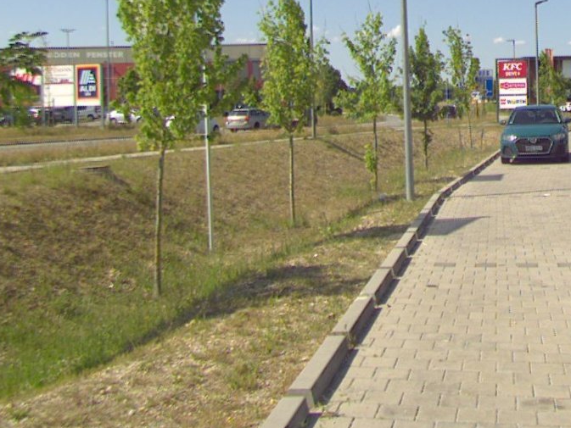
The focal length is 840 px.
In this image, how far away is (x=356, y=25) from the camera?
1049 inches

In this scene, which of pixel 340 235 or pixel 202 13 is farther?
pixel 202 13

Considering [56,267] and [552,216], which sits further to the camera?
[56,267]

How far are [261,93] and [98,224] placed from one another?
5.06m

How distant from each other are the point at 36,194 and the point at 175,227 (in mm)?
3119

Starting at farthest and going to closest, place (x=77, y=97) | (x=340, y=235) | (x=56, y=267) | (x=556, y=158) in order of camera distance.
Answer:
1. (x=77, y=97)
2. (x=556, y=158)
3. (x=56, y=267)
4. (x=340, y=235)

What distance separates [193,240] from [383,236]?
841cm

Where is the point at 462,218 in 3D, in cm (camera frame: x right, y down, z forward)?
(239, 7, 1130)

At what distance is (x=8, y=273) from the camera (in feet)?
44.3

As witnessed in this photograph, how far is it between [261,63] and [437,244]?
10906 millimetres

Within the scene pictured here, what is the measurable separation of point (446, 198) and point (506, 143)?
7.32m

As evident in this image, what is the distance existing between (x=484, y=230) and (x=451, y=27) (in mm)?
31256

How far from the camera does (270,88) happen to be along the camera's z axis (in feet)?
67.8

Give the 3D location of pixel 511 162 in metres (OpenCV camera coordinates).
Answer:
(5.73, -1.22, 20.93)

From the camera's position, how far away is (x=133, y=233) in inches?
656

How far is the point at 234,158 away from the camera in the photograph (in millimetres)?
26283

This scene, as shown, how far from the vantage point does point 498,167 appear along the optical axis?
19.8m

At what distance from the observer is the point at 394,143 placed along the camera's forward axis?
129 ft

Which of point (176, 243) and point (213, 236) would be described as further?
point (213, 236)

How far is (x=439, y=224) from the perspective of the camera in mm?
10865

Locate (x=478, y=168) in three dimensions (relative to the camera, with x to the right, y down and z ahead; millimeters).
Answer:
(4400, -960, 18845)

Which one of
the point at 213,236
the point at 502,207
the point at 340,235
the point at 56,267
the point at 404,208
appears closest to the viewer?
the point at 340,235

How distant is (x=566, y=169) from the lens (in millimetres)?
18097
